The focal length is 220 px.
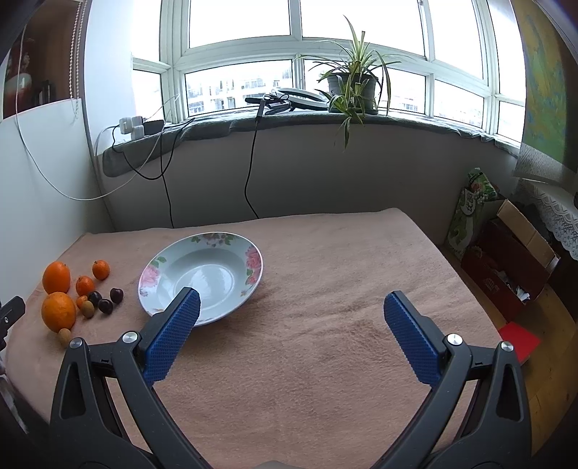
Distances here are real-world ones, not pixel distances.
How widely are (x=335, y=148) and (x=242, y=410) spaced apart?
53.5 cm

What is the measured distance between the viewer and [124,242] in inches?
15.13

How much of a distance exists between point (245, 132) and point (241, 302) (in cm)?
39.7

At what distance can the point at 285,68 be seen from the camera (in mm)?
1033

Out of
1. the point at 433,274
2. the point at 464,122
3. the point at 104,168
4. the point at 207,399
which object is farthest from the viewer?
the point at 464,122

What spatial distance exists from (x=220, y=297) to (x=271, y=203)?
33.9cm

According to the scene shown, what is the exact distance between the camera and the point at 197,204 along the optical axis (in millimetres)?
545

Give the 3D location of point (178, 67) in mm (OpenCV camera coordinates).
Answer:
(-633, -913, 899)

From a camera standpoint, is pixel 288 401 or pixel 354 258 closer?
pixel 288 401

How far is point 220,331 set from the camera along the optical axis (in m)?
0.22

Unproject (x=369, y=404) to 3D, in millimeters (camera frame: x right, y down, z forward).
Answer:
(71, 159, 143)

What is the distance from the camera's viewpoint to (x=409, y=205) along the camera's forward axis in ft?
2.03

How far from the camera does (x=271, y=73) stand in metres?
1.05

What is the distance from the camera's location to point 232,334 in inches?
8.69

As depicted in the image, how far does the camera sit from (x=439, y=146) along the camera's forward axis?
1.711 ft

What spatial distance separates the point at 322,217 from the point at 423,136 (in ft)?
1.31

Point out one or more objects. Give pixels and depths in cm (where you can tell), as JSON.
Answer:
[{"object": "green bag", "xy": [470, 213], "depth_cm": 56.4}, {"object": "potted plant", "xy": [352, 85]}]

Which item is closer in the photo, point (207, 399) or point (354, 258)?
point (207, 399)
